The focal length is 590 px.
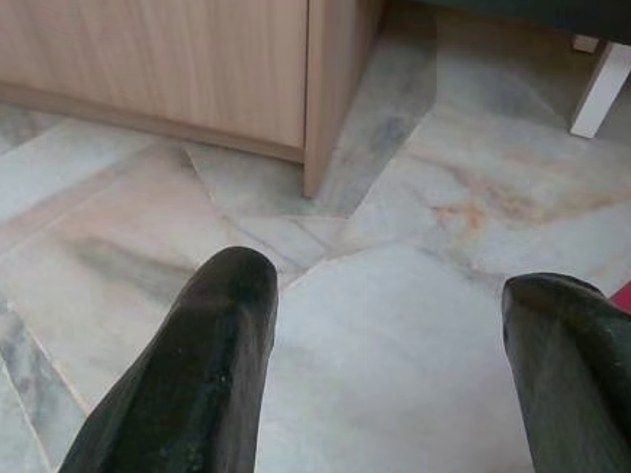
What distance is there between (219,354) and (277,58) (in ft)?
2.024

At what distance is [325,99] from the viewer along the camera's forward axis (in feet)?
2.364

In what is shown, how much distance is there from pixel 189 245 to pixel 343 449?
0.324 metres

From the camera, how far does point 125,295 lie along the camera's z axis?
72.0 centimetres

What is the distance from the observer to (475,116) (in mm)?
943

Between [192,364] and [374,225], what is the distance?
743 millimetres

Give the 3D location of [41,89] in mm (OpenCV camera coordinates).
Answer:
(-361, -194, 801)

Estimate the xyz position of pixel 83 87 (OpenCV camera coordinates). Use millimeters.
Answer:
(-296, -190, 773)

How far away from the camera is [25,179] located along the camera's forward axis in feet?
2.709

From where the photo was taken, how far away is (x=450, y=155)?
888 mm

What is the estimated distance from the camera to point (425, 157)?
2.902ft

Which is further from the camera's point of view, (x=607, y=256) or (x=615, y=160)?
(x=615, y=160)

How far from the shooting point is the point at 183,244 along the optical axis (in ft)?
2.523

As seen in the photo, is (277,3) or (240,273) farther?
(277,3)

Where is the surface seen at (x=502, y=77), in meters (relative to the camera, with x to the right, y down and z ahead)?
(0.323, -0.275, 1.007)

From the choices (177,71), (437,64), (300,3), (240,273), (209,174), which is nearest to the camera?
(240,273)

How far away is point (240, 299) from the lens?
7.9 centimetres

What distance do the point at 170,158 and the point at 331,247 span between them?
0.273 m

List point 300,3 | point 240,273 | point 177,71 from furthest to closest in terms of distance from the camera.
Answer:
1. point 177,71
2. point 300,3
3. point 240,273

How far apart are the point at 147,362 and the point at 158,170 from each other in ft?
2.659

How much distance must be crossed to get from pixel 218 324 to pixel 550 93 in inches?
40.46

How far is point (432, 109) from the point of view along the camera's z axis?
951mm

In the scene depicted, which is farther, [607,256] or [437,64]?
[437,64]
